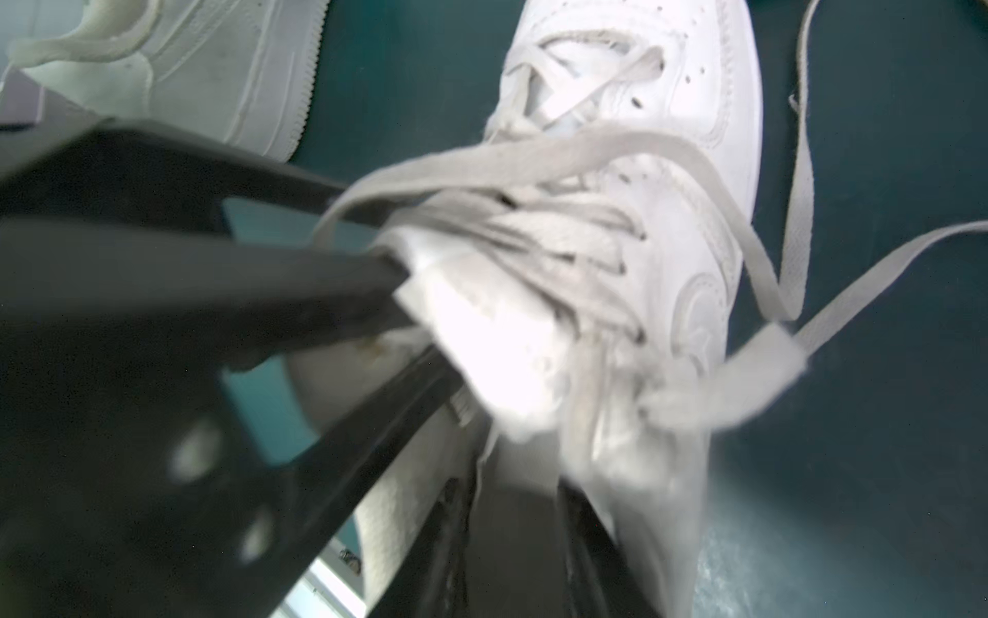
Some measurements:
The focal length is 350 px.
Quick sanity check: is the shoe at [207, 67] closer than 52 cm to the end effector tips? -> yes
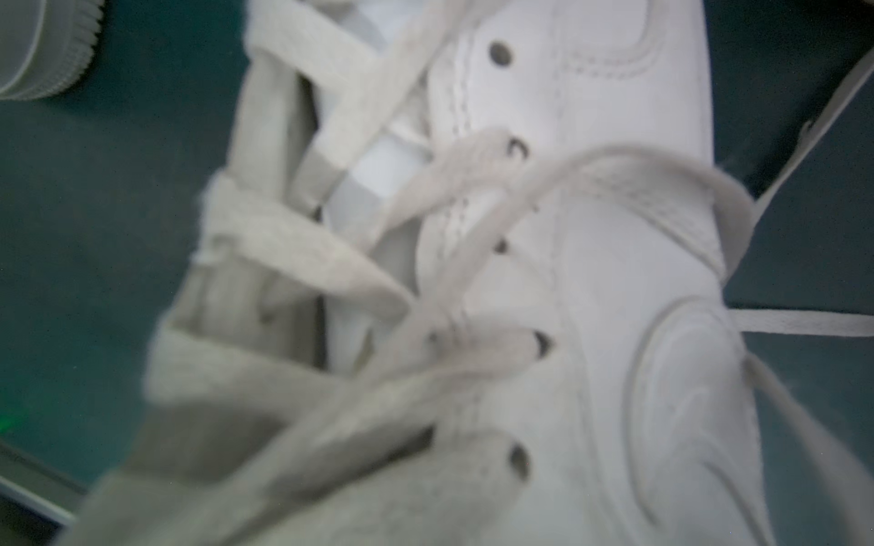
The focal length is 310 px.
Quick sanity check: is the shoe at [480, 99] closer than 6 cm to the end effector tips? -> no
